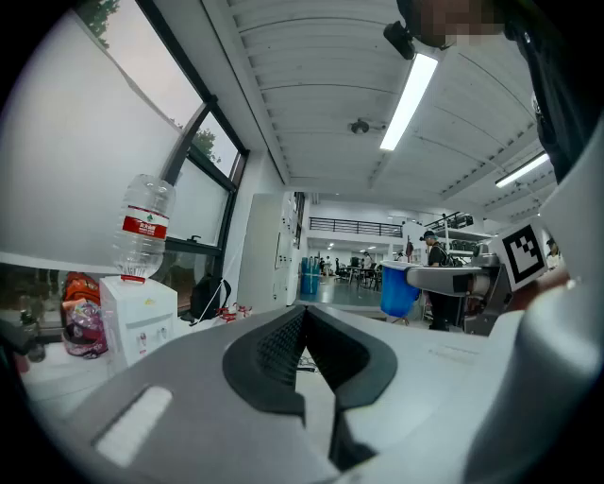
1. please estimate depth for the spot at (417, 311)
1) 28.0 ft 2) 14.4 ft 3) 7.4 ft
3
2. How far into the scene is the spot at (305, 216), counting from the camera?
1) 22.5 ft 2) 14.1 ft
2
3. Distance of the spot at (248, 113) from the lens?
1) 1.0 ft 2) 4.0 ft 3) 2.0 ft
2
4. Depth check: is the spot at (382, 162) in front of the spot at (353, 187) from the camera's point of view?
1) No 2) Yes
2
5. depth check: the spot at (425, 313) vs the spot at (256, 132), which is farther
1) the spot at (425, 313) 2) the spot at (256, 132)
1
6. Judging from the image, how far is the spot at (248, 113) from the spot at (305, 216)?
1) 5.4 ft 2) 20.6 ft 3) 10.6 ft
3
